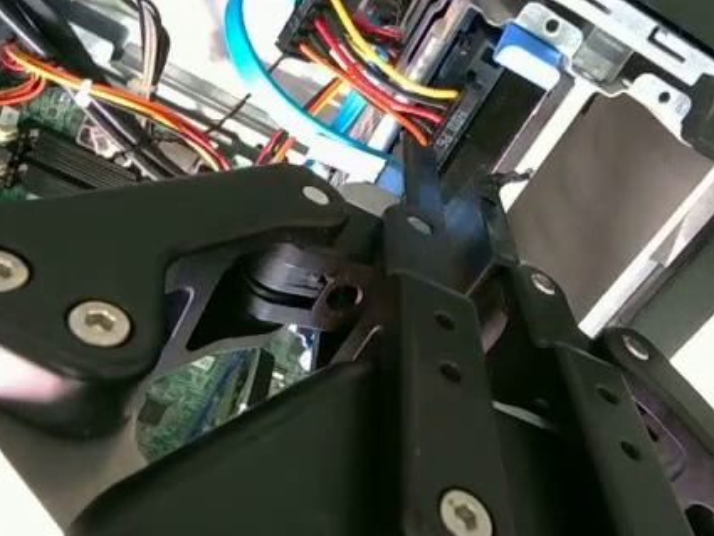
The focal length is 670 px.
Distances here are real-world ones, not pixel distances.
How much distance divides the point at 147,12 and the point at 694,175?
0.700 feet

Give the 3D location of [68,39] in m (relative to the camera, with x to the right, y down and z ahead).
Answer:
(-0.100, -0.079, 0.230)

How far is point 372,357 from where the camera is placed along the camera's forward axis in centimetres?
9.3

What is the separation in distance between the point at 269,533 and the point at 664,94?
0.492ft

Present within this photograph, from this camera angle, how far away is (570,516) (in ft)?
0.263

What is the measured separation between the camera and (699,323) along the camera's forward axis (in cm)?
18.3

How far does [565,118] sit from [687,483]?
10.3 cm

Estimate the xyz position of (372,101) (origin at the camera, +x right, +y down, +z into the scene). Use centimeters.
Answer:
(0.4, -4.4, 17.4)

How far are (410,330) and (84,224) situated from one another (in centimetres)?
4.3

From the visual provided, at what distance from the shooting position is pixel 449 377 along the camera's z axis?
8.5 centimetres

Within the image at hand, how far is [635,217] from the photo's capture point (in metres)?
0.229

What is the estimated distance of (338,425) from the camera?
78mm

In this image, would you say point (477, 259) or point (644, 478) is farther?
point (477, 259)

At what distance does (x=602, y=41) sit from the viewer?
16.1 cm

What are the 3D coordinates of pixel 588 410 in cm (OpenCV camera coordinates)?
(3.1, 1.9, 8.8)

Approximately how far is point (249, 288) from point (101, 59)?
10.09 inches

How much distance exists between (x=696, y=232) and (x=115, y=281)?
0.153 metres

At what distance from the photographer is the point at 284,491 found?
0.068 meters

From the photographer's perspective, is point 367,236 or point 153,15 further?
point 153,15

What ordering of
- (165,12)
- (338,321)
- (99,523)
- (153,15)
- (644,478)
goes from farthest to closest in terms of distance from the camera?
(165,12) > (153,15) > (338,321) > (644,478) > (99,523)

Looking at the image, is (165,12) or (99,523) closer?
(99,523)

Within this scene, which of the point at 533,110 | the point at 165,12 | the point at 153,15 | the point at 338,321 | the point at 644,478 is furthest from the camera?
the point at 165,12

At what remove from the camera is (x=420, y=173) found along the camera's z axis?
14.1cm
